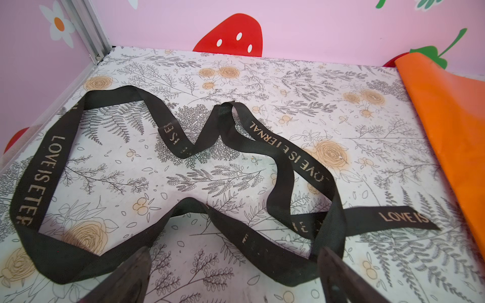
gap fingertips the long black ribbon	13.9 centimetres
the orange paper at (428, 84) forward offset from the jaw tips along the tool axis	23.8 centimetres
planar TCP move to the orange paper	right by 32.3 centimetres / up by 6.5 centimetres
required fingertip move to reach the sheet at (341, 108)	right by 17.3 centimetres / up by 3.3 centimetres / forward by 21.4 centimetres
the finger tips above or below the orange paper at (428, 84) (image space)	below
